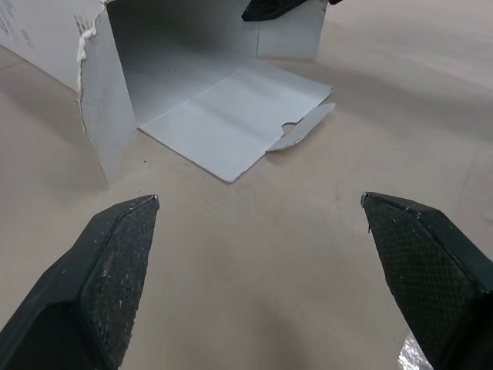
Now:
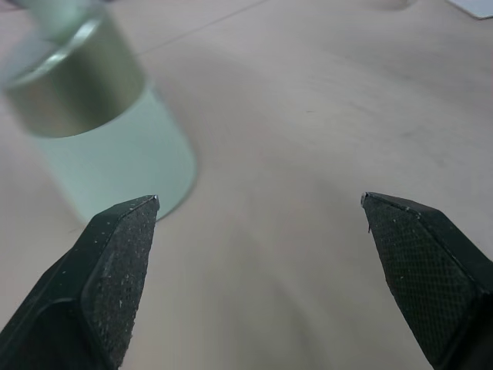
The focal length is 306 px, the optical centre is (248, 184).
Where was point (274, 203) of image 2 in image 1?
hidden
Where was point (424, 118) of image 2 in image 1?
[279, 166]
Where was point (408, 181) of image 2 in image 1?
[253, 239]
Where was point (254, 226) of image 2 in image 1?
hidden
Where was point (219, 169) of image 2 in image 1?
[42, 237]
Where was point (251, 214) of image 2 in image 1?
hidden
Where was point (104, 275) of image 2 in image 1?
on the gripper
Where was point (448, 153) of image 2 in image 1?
[297, 205]
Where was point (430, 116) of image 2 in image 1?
[284, 164]
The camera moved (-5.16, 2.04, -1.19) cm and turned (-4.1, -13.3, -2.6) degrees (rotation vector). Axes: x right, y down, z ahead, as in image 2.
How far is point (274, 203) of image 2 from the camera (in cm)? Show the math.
In image 1: hidden, so can't triangulate
Depth by eye ≈ 17.1 cm
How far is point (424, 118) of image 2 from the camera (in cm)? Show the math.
In image 1: (279, 166)
Lens distortion: small
With the camera's turn undone = (279, 166) rotated by (4.1, 13.3, 2.6) degrees = (356, 145)
Parallax in x = 356 − 424 = -68 px
Pixels from centre = 356 − 248 = 108 px
Depth = (focal length × move right − pixels from centre × move ahead) / parallax = (306 × (-5.16) − 108 × (-1.19)) / (-68) = (-1578.96 − (-128.52)) / (-68) = -1450.44 / (-68) = 21.3 cm
